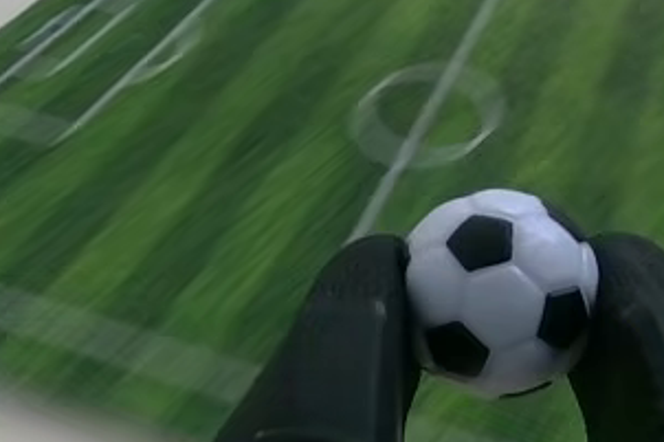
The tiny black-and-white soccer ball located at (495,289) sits 8cm from the camera.
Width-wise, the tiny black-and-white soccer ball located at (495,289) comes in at 2cm.
